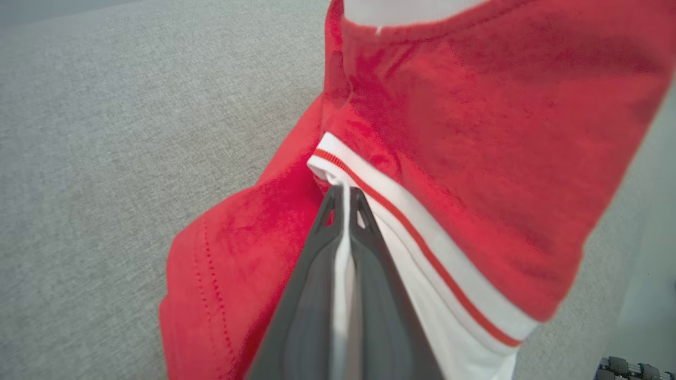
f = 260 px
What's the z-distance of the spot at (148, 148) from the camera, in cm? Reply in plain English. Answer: The z-distance from the camera to the spot at (148, 148) is 13.5 centimeters.
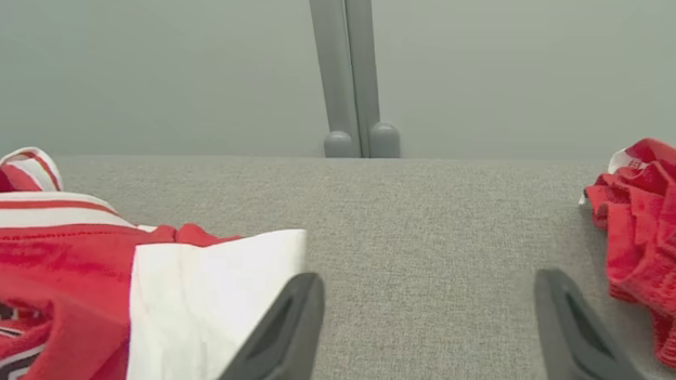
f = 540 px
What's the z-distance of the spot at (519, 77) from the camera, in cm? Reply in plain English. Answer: The z-distance from the camera to the spot at (519, 77) is 63.2 centimeters.
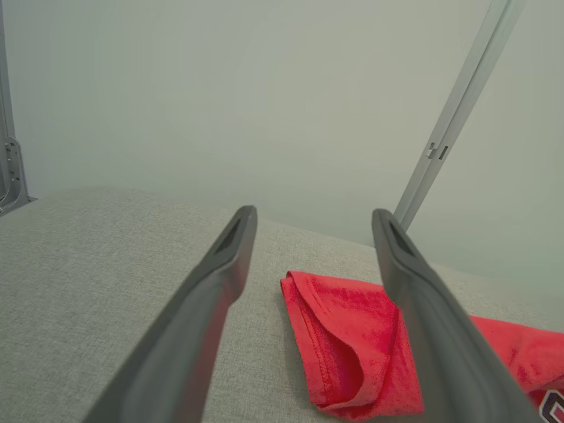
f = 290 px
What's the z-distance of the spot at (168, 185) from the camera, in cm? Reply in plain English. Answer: The z-distance from the camera to the spot at (168, 185) is 71.2 centimeters.
